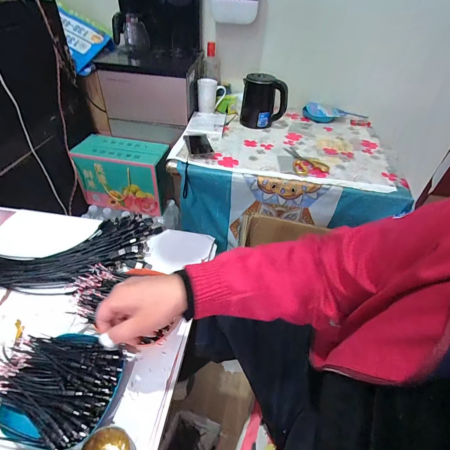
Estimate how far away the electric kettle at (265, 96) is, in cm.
106.0
